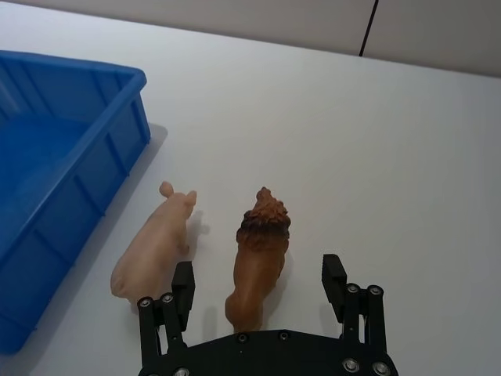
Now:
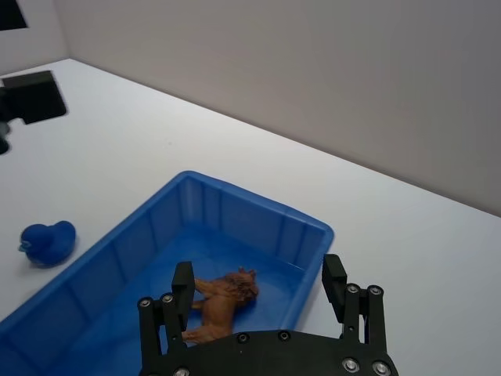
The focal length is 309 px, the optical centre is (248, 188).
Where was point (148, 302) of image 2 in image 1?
on the gripper
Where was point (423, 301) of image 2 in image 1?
[265, 132]
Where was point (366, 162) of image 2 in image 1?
[223, 29]
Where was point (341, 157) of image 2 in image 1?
[198, 30]
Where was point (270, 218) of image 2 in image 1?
[83, 79]
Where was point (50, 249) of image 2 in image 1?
out of view
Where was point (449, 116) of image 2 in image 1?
out of view
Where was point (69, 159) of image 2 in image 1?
out of view
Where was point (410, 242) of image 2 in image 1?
[259, 88]
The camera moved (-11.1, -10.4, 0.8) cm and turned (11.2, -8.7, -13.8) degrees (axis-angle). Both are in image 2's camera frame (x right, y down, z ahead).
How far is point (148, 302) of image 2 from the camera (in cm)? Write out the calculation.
In image 1: it moves with the camera, so can't triangulate
Depth by eye ≈ 14.7 cm
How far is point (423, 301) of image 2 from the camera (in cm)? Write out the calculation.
In image 1: (265, 132)
Lens distortion: small
With the camera's turn undone = (265, 132) rotated by (-11.2, 8.7, 13.8) degrees = (318, 203)
Disparity in x = 318 − 423 = -105 px
Pixels from centre = 318 − 248 = 70 px
Depth = (focal length × move right − pixels from centre × move ahead) / disparity = (309 × (-11.1) − 70 × 0.8) / (-105) = (-3429.9 − 56) / (-105) = -3485.9 / (-105) = 33.2 cm
